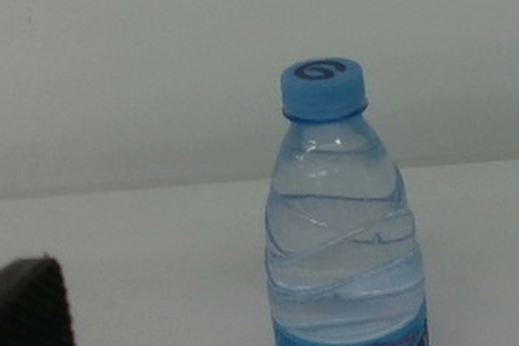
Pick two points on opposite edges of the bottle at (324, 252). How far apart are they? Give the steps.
True size ≈ 6.0 cm
Opposite edges: (265, 257), (418, 245)
Apparent size = √((418 - 265)² + (257 - 245)²) = 153 px
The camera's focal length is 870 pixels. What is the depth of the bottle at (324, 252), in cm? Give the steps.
Depth = focal length × true size / apparent size = 870 × 6.0 / 153 = 34.1 cm
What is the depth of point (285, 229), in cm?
32.1
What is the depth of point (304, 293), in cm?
32.4
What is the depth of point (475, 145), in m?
0.652
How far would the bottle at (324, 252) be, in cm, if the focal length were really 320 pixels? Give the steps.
Depth = focal length × true size / apparent size = 320 × 6.0 / 153 = 12.5 cm
